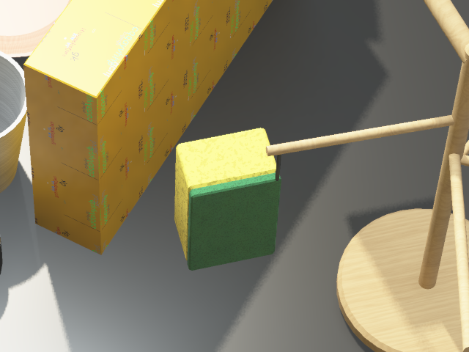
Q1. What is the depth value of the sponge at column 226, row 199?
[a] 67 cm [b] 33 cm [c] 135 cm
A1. c

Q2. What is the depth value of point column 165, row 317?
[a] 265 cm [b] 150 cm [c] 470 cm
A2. b

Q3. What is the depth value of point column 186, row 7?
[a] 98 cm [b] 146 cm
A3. b

